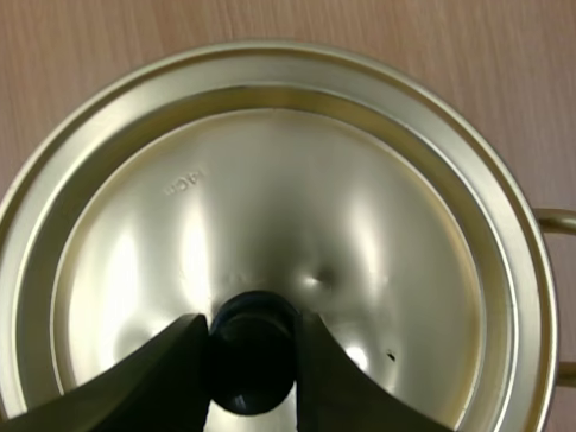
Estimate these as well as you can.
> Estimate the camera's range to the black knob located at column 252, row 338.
Its depth is about 11.9 centimeters.
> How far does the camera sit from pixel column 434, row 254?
Approximately 14.4 centimeters.
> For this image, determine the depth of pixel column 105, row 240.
That's 15.1 centimeters.
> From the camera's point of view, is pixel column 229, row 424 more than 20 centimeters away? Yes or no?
No
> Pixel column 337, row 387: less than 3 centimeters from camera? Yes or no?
No
